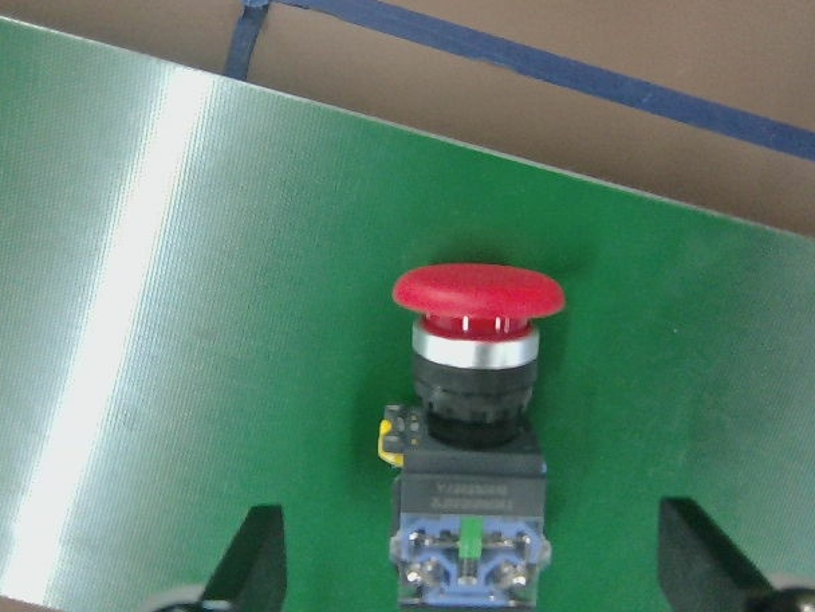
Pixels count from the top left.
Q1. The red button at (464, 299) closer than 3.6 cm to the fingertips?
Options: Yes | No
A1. No

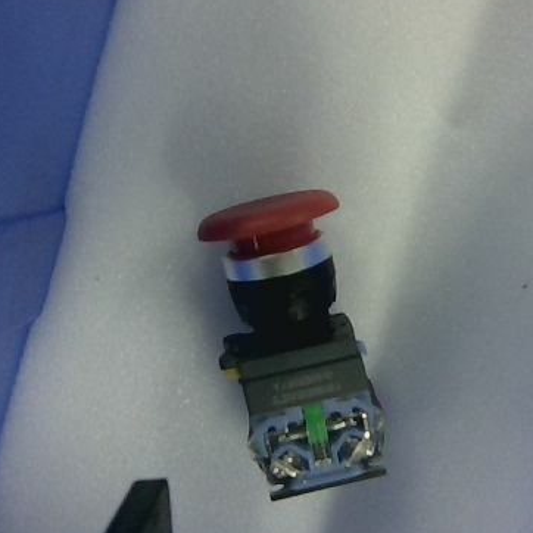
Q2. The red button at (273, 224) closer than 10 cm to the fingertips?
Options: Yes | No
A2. Yes

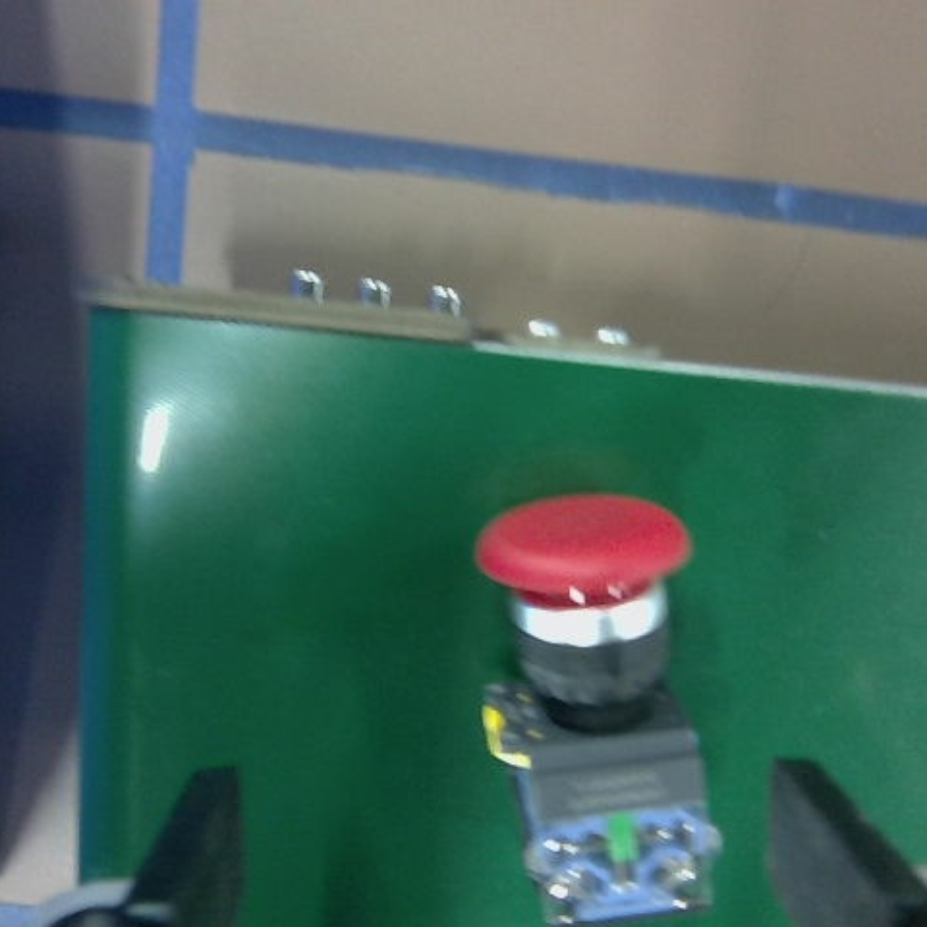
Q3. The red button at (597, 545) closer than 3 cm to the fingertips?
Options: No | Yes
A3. No

